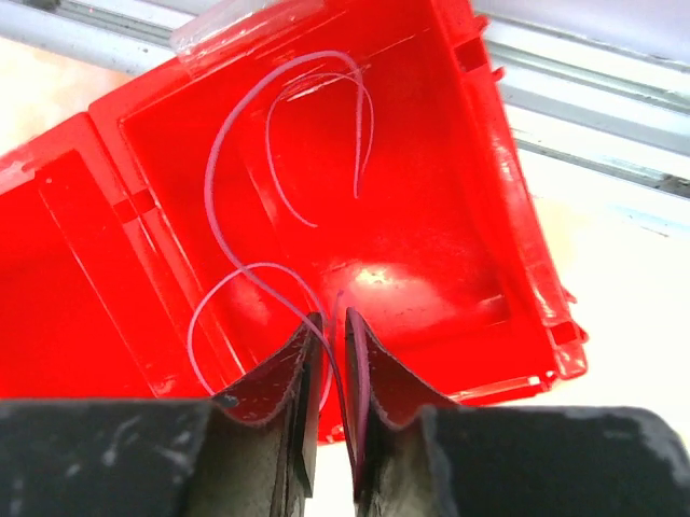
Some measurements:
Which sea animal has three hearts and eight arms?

An octopus

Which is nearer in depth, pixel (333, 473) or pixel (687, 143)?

pixel (687, 143)

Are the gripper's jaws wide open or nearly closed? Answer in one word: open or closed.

Closed

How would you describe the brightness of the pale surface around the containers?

Very bright, overexposed

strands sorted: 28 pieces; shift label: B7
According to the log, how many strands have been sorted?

28 pieces have been sorted.

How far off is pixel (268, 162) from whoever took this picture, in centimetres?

approximately 20.8 centimetres

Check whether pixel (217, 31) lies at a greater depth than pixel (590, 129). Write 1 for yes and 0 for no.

0

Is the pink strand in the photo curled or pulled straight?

Curled into loops

